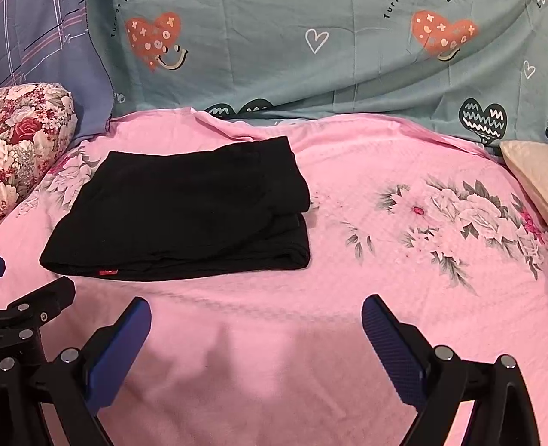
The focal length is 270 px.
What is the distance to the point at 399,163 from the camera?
372mm

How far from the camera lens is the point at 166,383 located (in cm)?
15.0

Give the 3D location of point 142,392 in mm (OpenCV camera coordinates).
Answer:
(-91, 120, 142)

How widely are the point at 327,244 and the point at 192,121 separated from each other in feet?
1.187

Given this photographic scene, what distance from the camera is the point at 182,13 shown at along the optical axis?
37.4 centimetres

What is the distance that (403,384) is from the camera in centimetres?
7.0

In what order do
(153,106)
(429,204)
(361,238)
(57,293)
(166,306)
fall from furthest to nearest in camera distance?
(153,106) → (429,204) → (361,238) → (166,306) → (57,293)

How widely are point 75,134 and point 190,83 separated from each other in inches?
11.77

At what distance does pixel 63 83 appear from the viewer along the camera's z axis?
16.76 inches

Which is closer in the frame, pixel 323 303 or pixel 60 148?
pixel 323 303

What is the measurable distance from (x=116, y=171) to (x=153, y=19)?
0.363 meters

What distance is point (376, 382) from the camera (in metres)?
0.152

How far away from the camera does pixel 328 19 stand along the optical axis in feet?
1.217

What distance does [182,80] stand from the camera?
485 mm

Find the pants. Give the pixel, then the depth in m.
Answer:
(185, 211), 0.236 m

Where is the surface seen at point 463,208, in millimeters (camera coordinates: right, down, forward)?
(264, -20, 299)

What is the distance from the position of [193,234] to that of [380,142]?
13.62 inches
